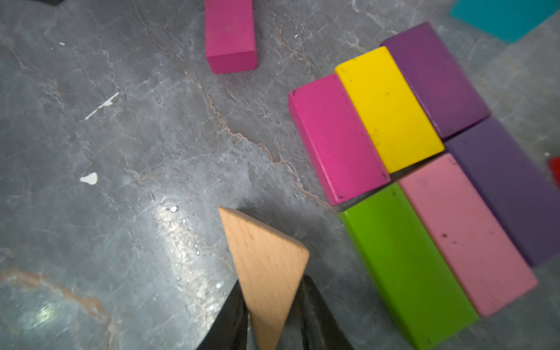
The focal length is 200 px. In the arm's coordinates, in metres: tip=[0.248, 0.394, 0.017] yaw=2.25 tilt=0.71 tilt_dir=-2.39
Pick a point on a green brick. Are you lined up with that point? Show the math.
Green brick: pixel (421, 290)
Where the gripper would land if lowered straight down: (275, 286)
Error right in the image ≈ 0.062 m
Error up in the image ≈ 0.001 m
Image right, in the arm's axes = (cos(yaw), sin(yaw)) = (cos(2.25), sin(2.25)) = (-0.628, 0.778)
Image up, in the arm's axes = (-sin(yaw), cos(yaw)) = (-0.778, -0.628)
Move = error right * image right + error up * image up = 0.062 * (-0.628, 0.778) + 0.001 * (-0.778, -0.628) = (-0.040, 0.048) m
Target = tip + move = (0.248, 0.394) + (-0.040, 0.048) = (0.208, 0.442) m
Distance to move = sqrt((-0.040)^2 + 0.048^2) = 0.062 m
Lined up (within 0.02 m)? 0.062 >= 0.02, so no
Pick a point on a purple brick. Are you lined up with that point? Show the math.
Purple brick: pixel (453, 106)
Where the gripper would land if lowered straight down: (275, 286)
Error right in the image ≈ 0.090 m
Error up in the image ≈ 0.081 m
Image right, in the arm's axes = (cos(yaw), sin(yaw)) = (cos(2.25), sin(2.25)) = (-0.628, 0.778)
Image up, in the arm's axes = (-sin(yaw), cos(yaw)) = (-0.778, -0.628)
Move = error right * image right + error up * image up = 0.090 * (-0.628, 0.778) + 0.081 * (-0.778, -0.628) = (-0.120, 0.019) m
Target = tip + move = (0.248, 0.394) + (-0.120, 0.019) = (0.128, 0.413) m
Distance to move = sqrt((-0.120)^2 + 0.019^2) = 0.121 m
Lined up (within 0.02 m)? 0.121 >= 0.02, so no
